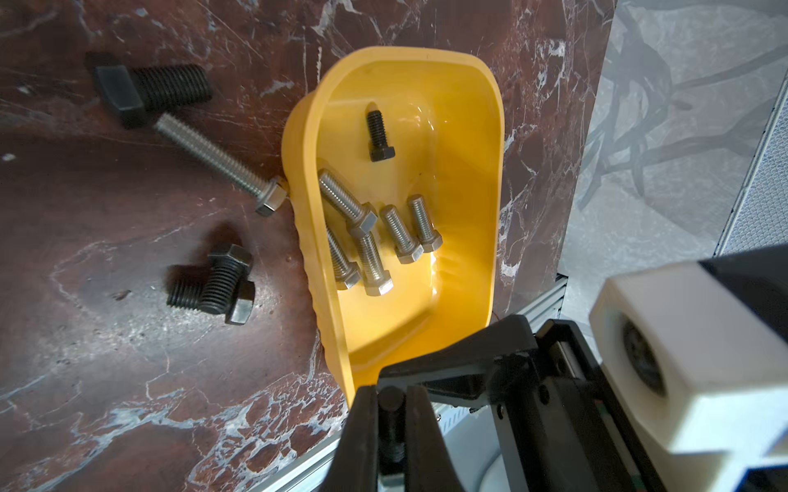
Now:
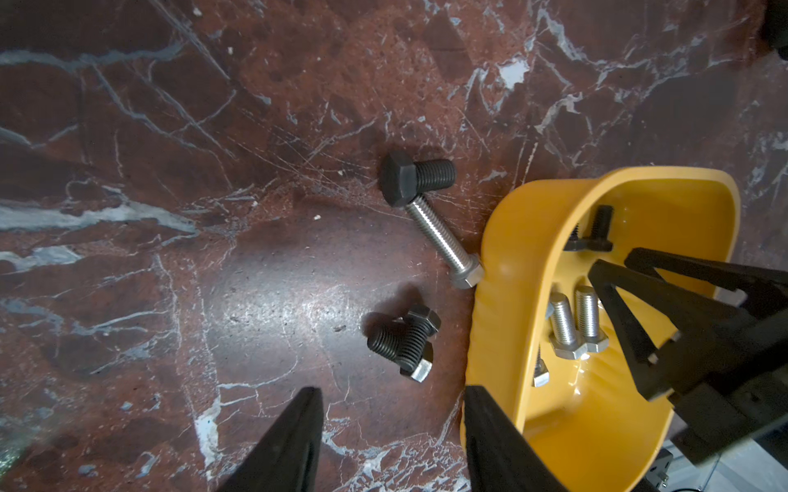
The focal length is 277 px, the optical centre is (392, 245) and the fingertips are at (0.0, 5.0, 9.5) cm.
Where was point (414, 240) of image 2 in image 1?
[194, 173]
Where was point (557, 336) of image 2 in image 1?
[397, 244]
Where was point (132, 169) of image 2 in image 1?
out of view
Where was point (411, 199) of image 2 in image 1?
[153, 119]
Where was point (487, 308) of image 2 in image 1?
[302, 231]
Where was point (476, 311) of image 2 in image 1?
[300, 240]
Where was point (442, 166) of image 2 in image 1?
[184, 72]
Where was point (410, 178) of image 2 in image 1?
[122, 84]
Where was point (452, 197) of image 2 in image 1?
[229, 115]
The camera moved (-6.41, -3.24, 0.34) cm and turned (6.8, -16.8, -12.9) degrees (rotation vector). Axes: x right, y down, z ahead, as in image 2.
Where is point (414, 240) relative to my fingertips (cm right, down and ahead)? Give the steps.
Same point in image 1: (194, 173)
Lens distortion: small
Corrected for the turn = (194, 173) rotated by (-6.8, 16.8, 12.9) degrees = (314, 187)
Disparity in x = 314 - 414 = -100 px
Pixels from centre = 314 - 392 = -78 px
Depth = (focal length * move right - pixels from centre * move ahead) / disparity = (277 * (-6.41) - (-78) * 0.34) / (-100) = (-1775.57 - (-26.52)) / (-100) = -1749.05 / (-100) = 17.5 cm
Right of the camera = (x - centre x) * depth / focal length = (414 - 392) * 17.5 / 277 = 1.4 cm
Down from the camera = (y - centre y) * depth / focal length = (240 - 245) * 17.5 / 277 = -0.3 cm
From the fingertips = (right, down, depth) - fingertips = (1.4, -0.3, 17.5) - (0.0, 5.0, 9.5) = (1.4, -5.3, 8.0) cm
If I closed now, would that point be between the fingertips? no
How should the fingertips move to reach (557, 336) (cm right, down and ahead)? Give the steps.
Same point in image 1: (397, 244)
Lens distortion: small
Corrected for the turn = (397, 244) rotated by (-6.8, 16.8, 12.9) degrees = (477, 288)
Disparity in x = 477 - 557 = -80 px
Pixels from centre = 477 - 392 = 85 px
Depth = (focal length * move right - pixels from centre * move ahead) / disparity = (277 * (-6.41) - 85 * 0.34) / (-80) = (-1775.57 - 28.9) / (-80) = -1804.47 / (-80) = 22.6 cm
Right of the camera ~ 13.5 cm
Down from the camera ~ 7.0 cm
From the fingertips = (right, down, depth) - fingertips = (13.5, 7.0, 22.6) - (0.0, 5.0, 9.5) = (13.5, 2.0, 13.1) cm
If I closed now, would that point be between the fingertips? no
